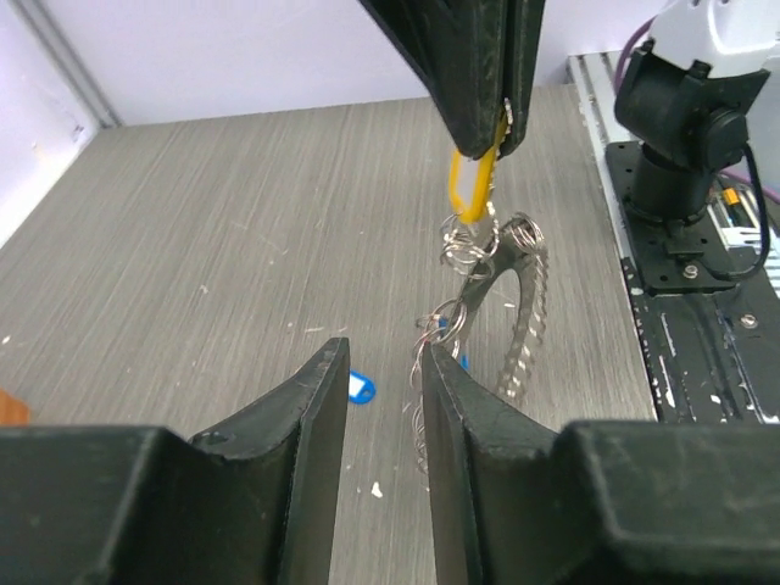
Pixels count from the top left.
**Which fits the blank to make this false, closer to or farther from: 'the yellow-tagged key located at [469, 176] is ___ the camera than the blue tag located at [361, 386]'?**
farther from

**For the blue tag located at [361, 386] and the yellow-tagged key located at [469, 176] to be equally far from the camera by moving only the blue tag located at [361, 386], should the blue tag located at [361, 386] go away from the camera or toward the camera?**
toward the camera

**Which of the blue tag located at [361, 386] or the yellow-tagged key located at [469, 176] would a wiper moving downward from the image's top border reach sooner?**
the yellow-tagged key

